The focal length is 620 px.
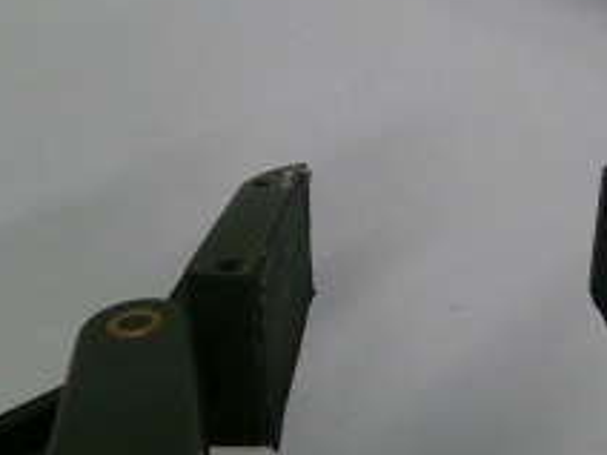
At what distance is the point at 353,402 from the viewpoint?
0.451ft

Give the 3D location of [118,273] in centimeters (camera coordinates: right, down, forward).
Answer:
(-3.9, 1.0, 14.0)

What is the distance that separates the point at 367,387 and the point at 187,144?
70 mm

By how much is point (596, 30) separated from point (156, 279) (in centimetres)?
14.8

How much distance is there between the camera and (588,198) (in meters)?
0.16

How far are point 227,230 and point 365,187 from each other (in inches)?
2.90

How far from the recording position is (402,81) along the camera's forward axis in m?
0.17

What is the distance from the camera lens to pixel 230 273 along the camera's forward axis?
7.5 cm

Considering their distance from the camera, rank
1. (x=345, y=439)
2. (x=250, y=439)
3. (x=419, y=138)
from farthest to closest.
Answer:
1. (x=419, y=138)
2. (x=345, y=439)
3. (x=250, y=439)

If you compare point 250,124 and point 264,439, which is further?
point 250,124

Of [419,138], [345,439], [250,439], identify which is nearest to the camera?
[250,439]

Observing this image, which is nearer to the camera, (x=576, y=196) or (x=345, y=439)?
(x=345, y=439)

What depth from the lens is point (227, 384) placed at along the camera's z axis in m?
0.08

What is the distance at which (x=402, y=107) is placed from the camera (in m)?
0.16

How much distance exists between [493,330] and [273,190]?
7.8 cm

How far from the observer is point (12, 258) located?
0.452ft

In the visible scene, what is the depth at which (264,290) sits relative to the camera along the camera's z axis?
0.254 feet

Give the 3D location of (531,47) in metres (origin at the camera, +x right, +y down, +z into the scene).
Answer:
(0.067, -0.053, 0.175)

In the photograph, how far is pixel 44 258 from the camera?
13.9cm

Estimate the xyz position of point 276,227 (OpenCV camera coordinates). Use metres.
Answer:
(-0.003, 0.000, 0.086)

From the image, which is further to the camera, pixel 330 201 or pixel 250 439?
pixel 330 201

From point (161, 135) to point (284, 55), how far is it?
1.50 inches

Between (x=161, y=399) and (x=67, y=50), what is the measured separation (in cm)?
11.6
